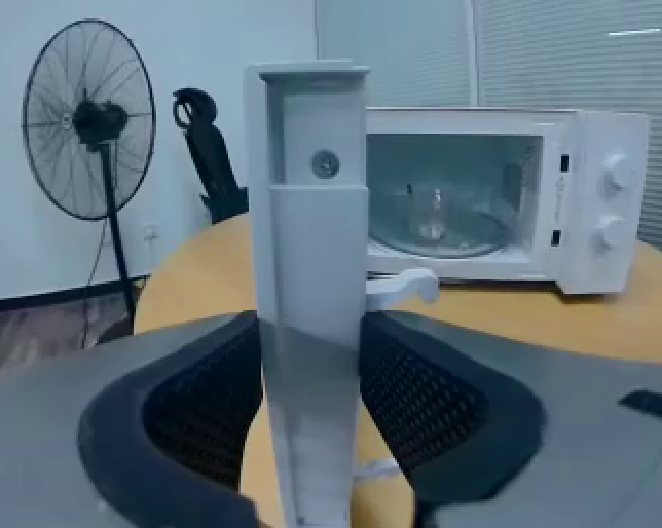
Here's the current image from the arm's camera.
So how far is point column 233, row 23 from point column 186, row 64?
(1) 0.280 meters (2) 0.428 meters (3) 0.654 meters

(2)

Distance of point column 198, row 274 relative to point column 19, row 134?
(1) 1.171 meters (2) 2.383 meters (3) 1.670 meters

(3)

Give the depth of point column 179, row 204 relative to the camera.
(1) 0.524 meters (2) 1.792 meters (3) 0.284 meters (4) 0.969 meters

(2)

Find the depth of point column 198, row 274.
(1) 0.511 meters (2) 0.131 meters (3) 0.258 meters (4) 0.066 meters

(1)

